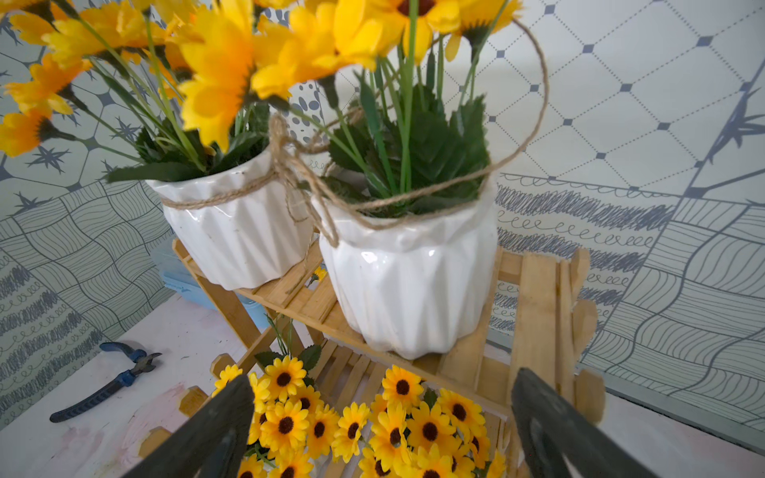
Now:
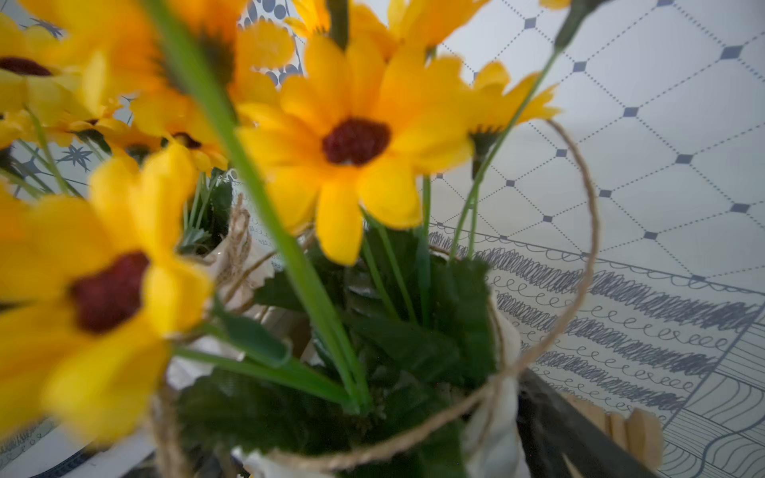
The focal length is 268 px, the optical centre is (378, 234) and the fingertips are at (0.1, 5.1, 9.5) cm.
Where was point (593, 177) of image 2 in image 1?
[558, 108]
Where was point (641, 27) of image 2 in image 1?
out of view
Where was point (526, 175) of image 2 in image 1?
[506, 110]
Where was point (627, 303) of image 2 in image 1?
[583, 217]
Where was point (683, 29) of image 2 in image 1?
out of view
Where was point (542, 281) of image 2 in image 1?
[517, 206]
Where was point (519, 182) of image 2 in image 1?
[500, 117]
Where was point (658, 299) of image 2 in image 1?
[605, 210]
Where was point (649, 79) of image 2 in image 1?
[602, 20]
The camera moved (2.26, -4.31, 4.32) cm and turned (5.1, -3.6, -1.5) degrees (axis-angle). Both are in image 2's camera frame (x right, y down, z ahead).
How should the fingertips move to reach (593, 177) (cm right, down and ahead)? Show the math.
Same point in image 1: (558, 108)
Lens distortion: small, but non-square pixels can throw off triangulation
Depth by eye ≈ 20.8 cm
Right of the camera ≈ 16.7 cm
Down from the camera ≈ -4.1 cm
From the fingertips = (right, down, depth) - fingertips = (16.7, -4.1, 20.8) - (0.1, 5.1, 9.5) = (16.6, -9.2, 11.3) cm
Between the fingers? no
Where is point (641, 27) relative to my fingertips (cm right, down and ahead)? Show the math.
Same point in image 1: out of view, so can't triangulate
Depth by eye ≈ 16.0 cm
Right of the camera ≈ 15.8 cm
Down from the camera ≈ -11.5 cm
From the fingertips = (right, down, depth) - fingertips = (15.8, -11.5, 16.0) - (0.1, 5.1, 9.5) = (15.7, -16.6, 6.5) cm
Between the fingers? no
